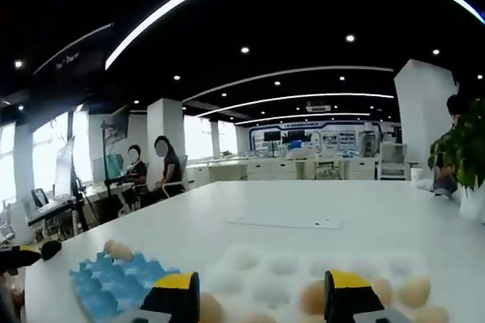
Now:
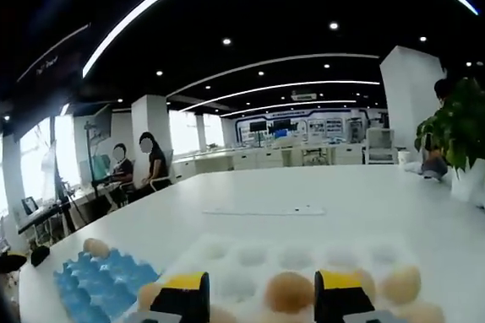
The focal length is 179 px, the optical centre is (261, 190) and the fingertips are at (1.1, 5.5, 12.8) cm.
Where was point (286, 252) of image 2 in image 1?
[307, 263]
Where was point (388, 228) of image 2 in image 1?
[400, 243]
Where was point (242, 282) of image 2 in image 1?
[270, 288]
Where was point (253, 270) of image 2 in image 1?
[278, 278]
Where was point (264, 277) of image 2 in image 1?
[290, 284]
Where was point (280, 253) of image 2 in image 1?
[301, 263]
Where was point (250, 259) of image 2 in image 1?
[276, 268]
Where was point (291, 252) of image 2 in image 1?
[312, 263]
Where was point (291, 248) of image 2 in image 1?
[312, 259]
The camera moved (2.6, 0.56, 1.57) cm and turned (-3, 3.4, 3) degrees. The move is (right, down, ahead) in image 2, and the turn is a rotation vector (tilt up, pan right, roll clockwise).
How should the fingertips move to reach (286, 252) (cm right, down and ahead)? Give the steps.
In image 1: (307, 263)
Lens distortion: too large to triangulate
Estimated depth ≈ 20.7 cm
Right of the camera ≈ 3.1 cm
Down from the camera ≈ 7.5 cm
Offset = (right, down, depth) - fingertips = (3.1, 7.5, 20.7) - (1.1, 5.5, 12.8) = (2.0, 2.0, 7.9) cm
If I closed now, would that point be between the fingertips? no
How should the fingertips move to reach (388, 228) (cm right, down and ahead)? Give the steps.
In image 1: (400, 243)
Lens distortion: too large to triangulate
Estimated depth ≈ 26.2 cm
Right of the camera ≈ 23.2 cm
Down from the camera ≈ 6.9 cm
Offset = (right, down, depth) - fingertips = (23.2, 6.9, 26.2) - (1.1, 5.5, 12.8) = (22.1, 1.4, 13.4) cm
If I closed now, would that point be between the fingertips? no
